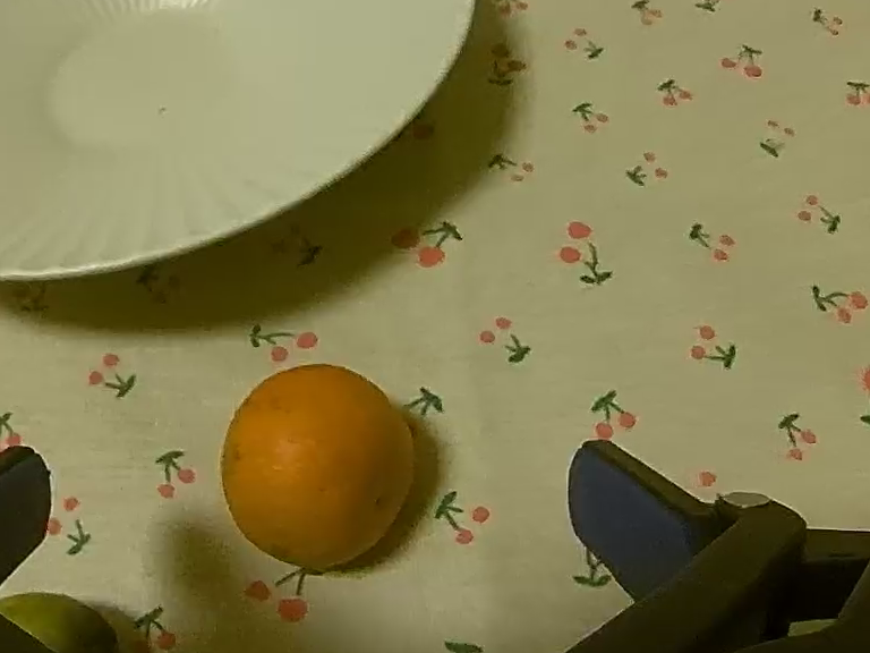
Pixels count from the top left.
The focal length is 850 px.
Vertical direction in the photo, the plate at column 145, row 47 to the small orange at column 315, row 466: down.
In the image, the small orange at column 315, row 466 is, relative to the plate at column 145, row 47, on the right.
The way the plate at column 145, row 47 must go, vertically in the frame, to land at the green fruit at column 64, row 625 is down.
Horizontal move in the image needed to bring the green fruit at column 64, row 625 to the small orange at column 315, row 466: right.
